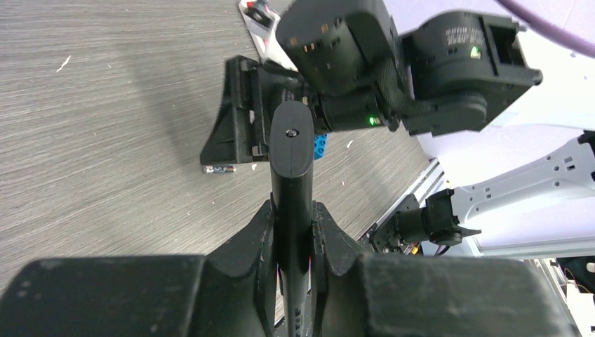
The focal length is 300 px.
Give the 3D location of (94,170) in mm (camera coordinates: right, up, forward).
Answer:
(-204, -2, 302)

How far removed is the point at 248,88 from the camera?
28.6 centimetres

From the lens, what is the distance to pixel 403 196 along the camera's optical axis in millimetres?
662

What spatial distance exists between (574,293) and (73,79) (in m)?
1.606

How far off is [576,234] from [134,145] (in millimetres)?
887

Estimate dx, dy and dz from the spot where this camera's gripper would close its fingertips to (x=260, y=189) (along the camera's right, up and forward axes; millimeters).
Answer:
(-48, -10, 277)

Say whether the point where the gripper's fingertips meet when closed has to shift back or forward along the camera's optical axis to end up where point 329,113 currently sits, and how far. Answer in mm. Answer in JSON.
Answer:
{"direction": "forward", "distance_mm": 106}

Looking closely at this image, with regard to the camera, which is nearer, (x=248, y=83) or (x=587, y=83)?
(x=587, y=83)

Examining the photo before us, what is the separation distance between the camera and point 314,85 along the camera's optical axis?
224mm

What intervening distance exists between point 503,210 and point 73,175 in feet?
1.711

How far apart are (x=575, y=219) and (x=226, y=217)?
2.481 ft

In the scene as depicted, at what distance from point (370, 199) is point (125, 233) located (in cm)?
41.8

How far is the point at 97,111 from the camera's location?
0.320 metres

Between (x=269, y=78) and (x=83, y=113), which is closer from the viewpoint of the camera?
(x=269, y=78)

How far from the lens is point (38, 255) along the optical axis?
25.8 centimetres

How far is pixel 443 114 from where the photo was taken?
0.211m

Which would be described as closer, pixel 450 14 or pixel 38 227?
pixel 450 14

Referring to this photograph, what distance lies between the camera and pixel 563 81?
0.206 metres

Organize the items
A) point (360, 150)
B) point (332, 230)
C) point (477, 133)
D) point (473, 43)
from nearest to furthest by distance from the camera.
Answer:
point (332, 230), point (473, 43), point (360, 150), point (477, 133)

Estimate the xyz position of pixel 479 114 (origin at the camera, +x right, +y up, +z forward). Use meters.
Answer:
(0.124, 0.038, 0.204)

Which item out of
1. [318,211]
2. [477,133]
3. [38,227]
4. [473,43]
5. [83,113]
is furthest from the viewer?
[477,133]

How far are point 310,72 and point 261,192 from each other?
245 mm

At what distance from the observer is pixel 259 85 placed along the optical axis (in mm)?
277

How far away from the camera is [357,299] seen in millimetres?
37

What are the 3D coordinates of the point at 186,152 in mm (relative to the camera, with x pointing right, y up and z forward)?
(-137, 21, 372)

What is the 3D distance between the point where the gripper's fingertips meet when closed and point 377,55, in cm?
12.4

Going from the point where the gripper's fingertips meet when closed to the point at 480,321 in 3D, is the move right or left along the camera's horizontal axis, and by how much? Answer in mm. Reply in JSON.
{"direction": "right", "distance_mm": 22}
